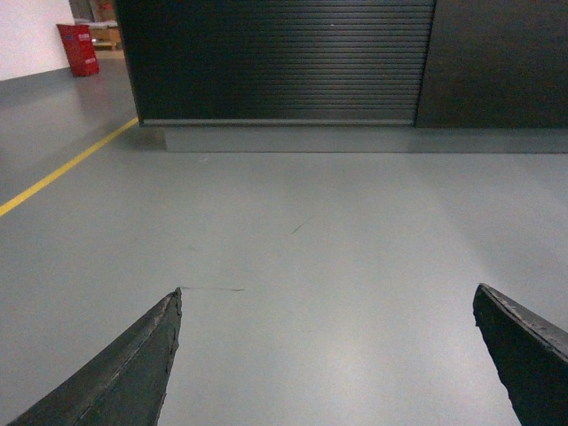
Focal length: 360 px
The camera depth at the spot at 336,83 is 1.63 m.
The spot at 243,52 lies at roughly 1.58 m from the camera.
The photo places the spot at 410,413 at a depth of 0.68 m.
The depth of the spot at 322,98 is 1.67 m.
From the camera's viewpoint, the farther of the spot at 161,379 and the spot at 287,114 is the spot at 287,114.
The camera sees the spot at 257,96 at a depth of 1.67 m.
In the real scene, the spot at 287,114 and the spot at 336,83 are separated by 0.26 m, point to point.
